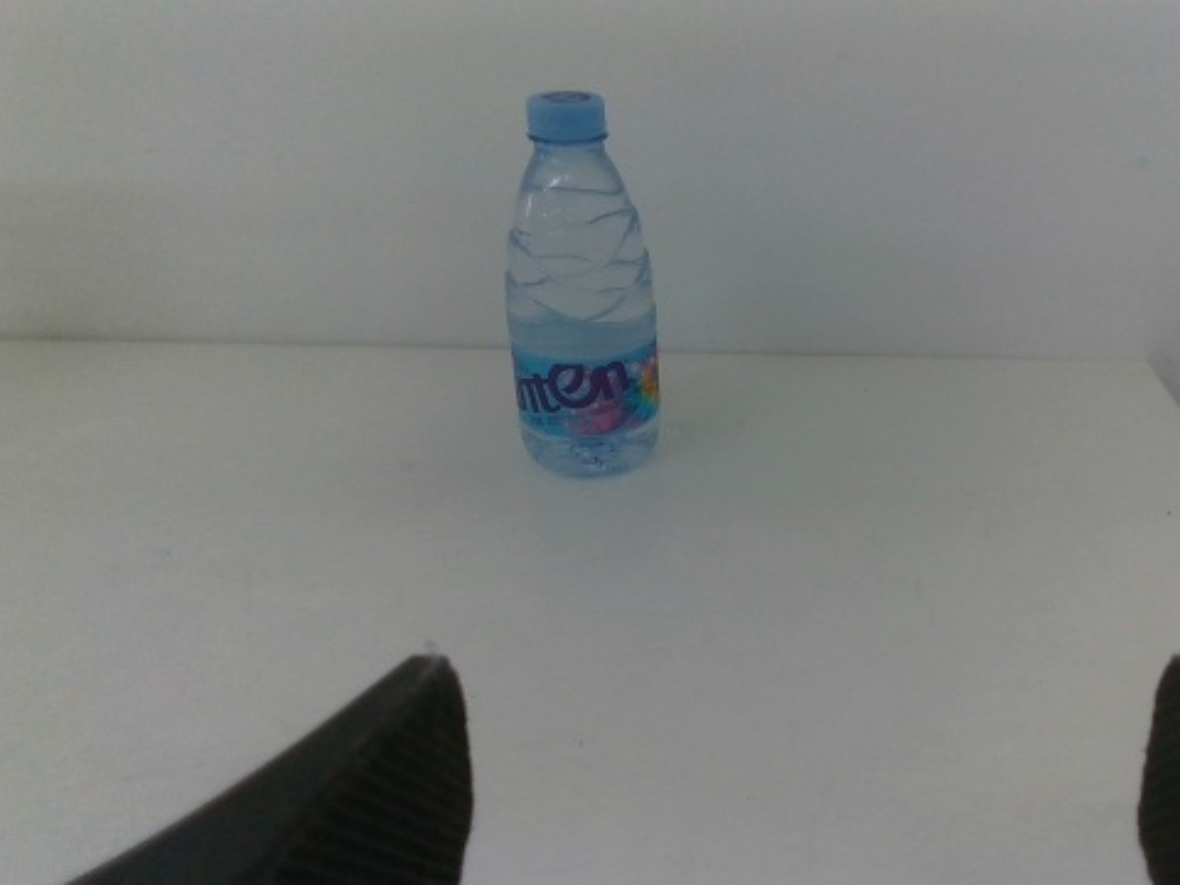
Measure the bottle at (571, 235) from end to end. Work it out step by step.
Real size ~ 16.9 cm
Edge pixels: (555, 92), (600, 472)
Size in the image = sqrt((600 - 555)**2 + (472 - 92)**2) = 383 px
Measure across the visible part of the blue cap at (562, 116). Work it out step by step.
Real size ~ 3.0 cm
Edge pixels: (529, 116), (603, 116)
Size in the image = 603 - 529 = 74 px
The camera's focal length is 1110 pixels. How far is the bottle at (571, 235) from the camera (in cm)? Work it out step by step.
Depth = focal length * real size / size in the image = 1110 * 16.9 / 383 = 49.0 cm
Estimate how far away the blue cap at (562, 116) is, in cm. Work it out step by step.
Depth = focal length * real size / size in the image = 1110 * 3.0 / 74 = 45.0 cm
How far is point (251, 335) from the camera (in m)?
0.659
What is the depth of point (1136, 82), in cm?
57.7
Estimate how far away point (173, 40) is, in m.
0.577
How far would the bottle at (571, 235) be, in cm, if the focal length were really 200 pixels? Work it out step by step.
Depth = focal length * real size / size in the image = 200 * 16.9 / 383 = 8.8 cm
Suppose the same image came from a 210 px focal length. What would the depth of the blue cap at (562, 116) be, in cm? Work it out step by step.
Depth = focal length * real size / size in the image = 210 * 3.0 / 74 = 8.5 cm
